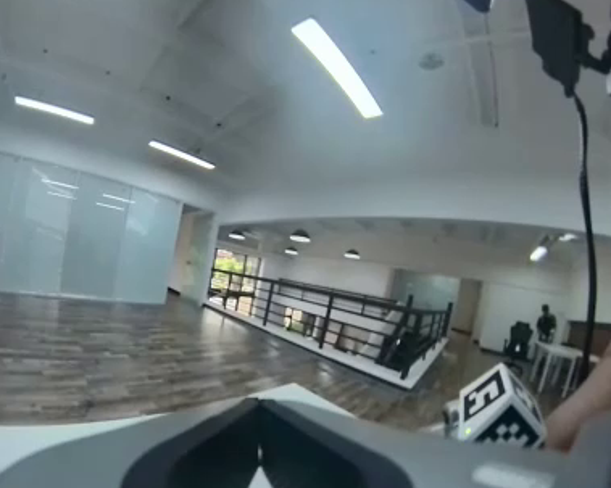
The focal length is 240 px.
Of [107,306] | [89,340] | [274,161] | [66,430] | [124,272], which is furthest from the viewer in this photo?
[274,161]

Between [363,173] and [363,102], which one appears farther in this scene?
[363,173]

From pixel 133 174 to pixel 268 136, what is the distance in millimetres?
2482

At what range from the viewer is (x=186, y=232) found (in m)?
5.069

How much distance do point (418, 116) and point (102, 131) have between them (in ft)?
15.762

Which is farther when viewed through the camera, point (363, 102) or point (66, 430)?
point (363, 102)

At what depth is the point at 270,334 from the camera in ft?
12.645

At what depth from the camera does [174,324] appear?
308.5 cm

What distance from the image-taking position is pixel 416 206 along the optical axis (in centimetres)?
305.1

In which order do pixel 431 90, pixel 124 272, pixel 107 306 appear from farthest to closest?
pixel 124 272, pixel 107 306, pixel 431 90

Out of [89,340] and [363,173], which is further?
[363,173]

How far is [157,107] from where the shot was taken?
128.74 inches

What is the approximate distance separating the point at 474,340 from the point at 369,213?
362.6 cm

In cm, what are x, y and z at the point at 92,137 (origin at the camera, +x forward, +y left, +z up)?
(307.4, 341.4, 199.0)

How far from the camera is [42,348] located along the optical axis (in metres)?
1.223

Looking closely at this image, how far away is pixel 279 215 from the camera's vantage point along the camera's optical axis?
4305mm

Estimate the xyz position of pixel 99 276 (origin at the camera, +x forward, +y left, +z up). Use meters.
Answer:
(3.171, 3.442, -0.429)

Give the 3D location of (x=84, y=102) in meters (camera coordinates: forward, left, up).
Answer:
(2.786, 3.374, 2.540)

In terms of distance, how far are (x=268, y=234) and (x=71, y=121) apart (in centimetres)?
441.5

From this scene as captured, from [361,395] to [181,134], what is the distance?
495.0 cm

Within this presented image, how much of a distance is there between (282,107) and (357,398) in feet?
12.486

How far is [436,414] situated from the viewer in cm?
192.9

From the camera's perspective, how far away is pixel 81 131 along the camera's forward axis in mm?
2911
